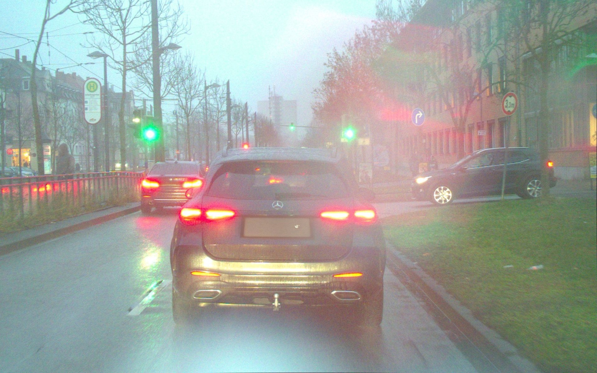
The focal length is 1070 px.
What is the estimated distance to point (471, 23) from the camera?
37859 mm

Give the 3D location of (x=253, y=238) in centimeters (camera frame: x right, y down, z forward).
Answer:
(-34, 43, 834)

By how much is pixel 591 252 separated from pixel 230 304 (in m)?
6.84

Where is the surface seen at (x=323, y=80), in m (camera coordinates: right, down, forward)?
(0.21, -0.81, 8.43)

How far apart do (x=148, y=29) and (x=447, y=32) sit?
10.7 m

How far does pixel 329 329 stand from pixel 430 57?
90.7 feet

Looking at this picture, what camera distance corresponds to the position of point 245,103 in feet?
27.6

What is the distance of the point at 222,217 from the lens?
8408mm

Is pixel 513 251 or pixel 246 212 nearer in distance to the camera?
pixel 246 212

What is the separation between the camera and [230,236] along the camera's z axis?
27.6 ft

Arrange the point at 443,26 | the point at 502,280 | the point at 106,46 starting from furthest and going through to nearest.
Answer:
the point at 106,46 → the point at 443,26 → the point at 502,280

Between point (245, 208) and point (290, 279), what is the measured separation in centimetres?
66

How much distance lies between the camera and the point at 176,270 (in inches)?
330

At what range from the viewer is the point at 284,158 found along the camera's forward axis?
8.41 meters

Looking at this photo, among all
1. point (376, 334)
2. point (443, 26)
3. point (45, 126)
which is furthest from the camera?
point (443, 26)

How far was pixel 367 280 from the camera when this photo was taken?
8311mm

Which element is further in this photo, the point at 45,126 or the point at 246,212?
the point at 45,126

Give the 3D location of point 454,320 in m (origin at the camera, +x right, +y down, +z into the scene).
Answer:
(1.24, 1.06, 8.32)

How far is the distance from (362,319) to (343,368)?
0.41 meters

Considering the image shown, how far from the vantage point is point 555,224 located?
19405 millimetres

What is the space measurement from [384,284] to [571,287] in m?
3.22

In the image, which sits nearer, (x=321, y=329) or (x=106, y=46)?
(x=321, y=329)

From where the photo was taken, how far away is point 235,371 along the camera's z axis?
8245 millimetres
